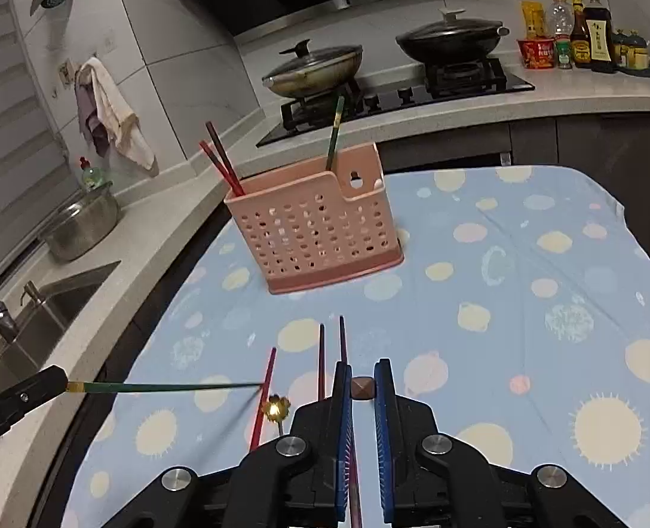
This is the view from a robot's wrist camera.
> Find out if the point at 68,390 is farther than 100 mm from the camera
Yes
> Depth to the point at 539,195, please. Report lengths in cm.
48.1
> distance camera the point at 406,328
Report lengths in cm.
36.9
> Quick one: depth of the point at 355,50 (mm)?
960
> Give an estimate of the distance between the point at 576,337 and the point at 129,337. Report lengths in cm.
61.5
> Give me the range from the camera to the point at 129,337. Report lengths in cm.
54.0
